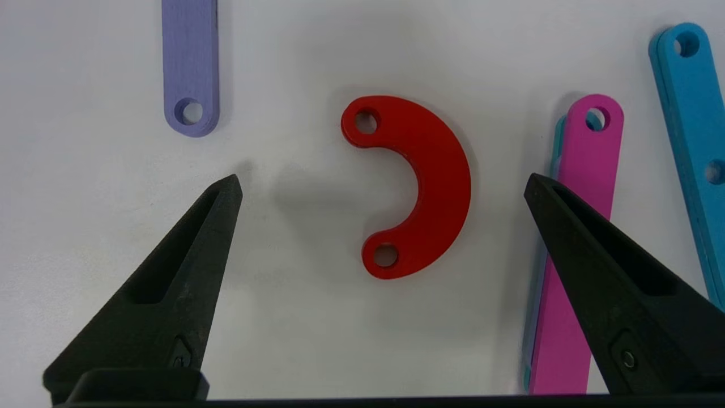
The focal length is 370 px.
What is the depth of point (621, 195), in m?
0.146
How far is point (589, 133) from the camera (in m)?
0.133
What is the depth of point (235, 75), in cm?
14.0
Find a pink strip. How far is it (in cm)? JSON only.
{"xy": [564, 325], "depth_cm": 13.2}
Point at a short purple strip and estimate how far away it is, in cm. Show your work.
Pixel: (191, 68)
Opposite edges: (162, 69), (218, 67)
Apparent size = sqrt((218 - 162)^2 + (69 - 67)^2) = 56 px
True size ≈ 2.0 cm
Distance = focal length * true size / apparent size = 370 * 2.0 / 56 = 13.2 cm
